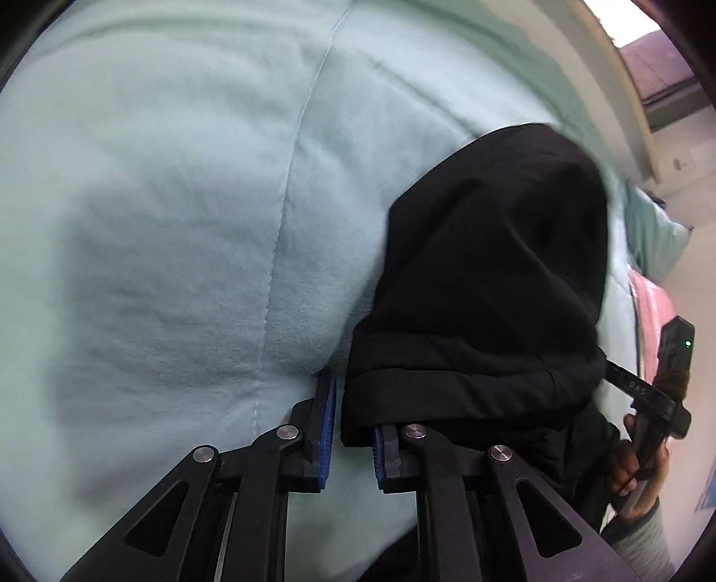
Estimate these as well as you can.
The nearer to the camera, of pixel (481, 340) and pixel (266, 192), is pixel (266, 192).
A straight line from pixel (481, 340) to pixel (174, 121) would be 13.7 cm long.
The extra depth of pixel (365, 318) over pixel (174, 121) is 4.3 cm.
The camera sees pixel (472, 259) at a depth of 9.4 cm.
